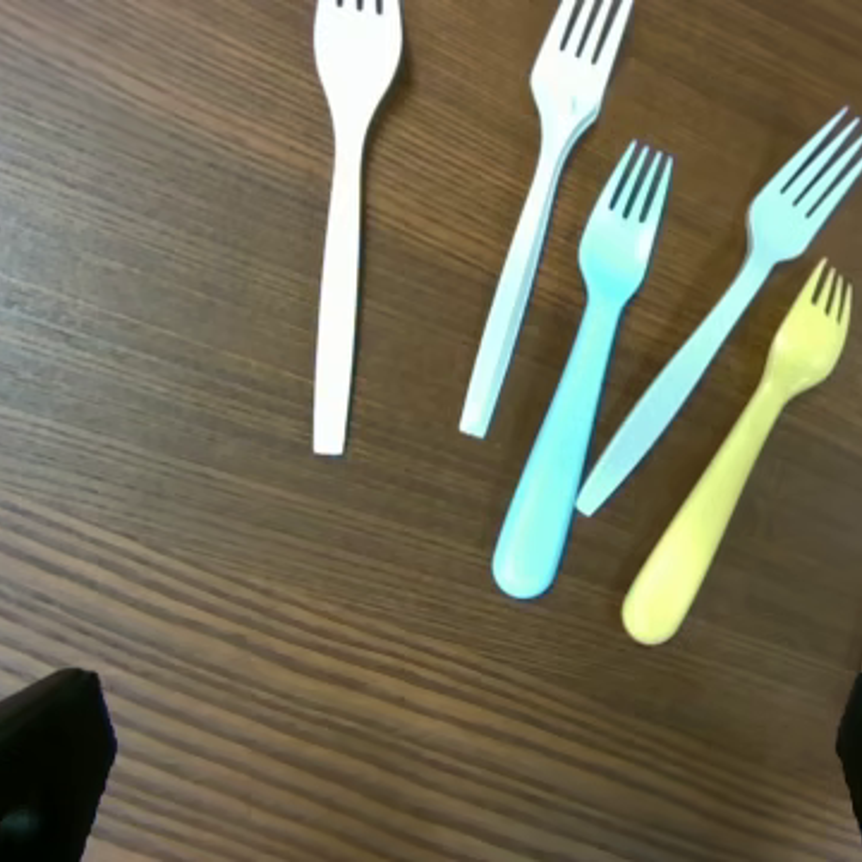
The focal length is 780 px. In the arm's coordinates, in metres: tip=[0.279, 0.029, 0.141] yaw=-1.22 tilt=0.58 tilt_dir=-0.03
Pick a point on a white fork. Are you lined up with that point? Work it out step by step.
White fork: at (355, 87)
Spot straight below the gripper: (358, 575)
Error right in the picture ≈ -0.005 m
Error up in the picture ≈ 0.155 m
Picture right, in the arm's axes = (cos(yaw), sin(yaw)) = (cos(-1.22), sin(-1.22)) = (0.344, -0.939)
Picture up, in the arm's axes = (-sin(yaw), cos(yaw)) = (0.939, 0.344)
Move = error right * picture right + error up * picture up = -0.005 * (0.344, -0.939) + 0.155 * (0.939, 0.344) = (0.144, 0.058) m
New position = tip + move = (0.279, 0.029) + (0.144, 0.058) = (0.423, 0.087) m
Distance to move = sqrt(0.144^2 + 0.058^2) = 0.155 m
Lined up (within 0.02 m)? 0.155 >= 0.02, so no
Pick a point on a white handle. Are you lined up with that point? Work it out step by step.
White handle: at (511, 300)
Spot straight below the gripper: (358, 575)
Error right in the picture ≈ 0.048 m
Error up in the picture ≈ 0.091 m
Picture right, in the arm's axes = (cos(yaw), sin(yaw)) = (cos(-1.22), sin(-1.22)) = (0.344, -0.939)
Picture up, in the arm's axes = (-sin(yaw), cos(yaw)) = (0.939, 0.344)
Move = error right * picture right + error up * picture up = 0.048 * (0.344, -0.939) + 0.091 * (0.939, 0.344) = (0.102, -0.014) m
New position = tip + move = (0.279, 0.029) + (0.102, -0.014) = (0.381, 0.015) m
Distance to move = sqrt(0.102^2 + (-0.014)^2) = 0.103 m
Lined up (within 0.02 m)? 0.103 >= 0.02, so no
